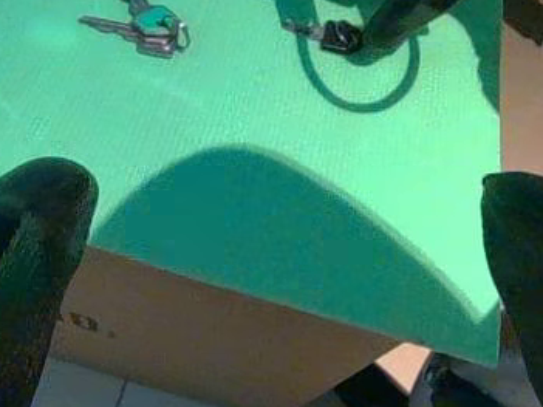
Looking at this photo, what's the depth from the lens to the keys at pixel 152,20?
30.5 centimetres
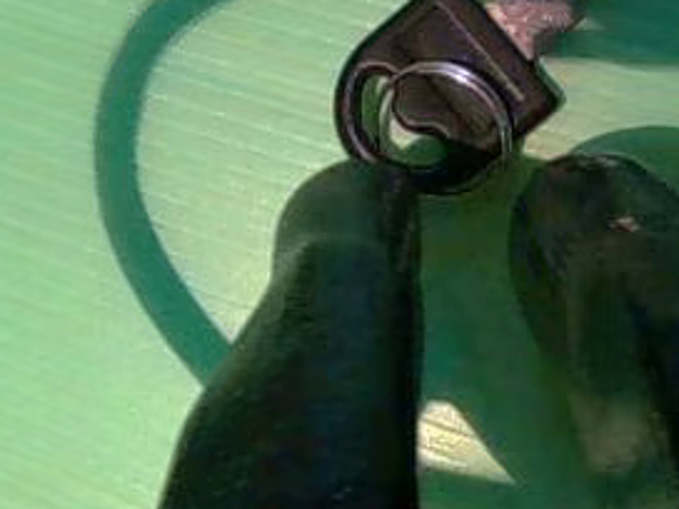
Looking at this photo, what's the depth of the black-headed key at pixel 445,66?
10.9 centimetres
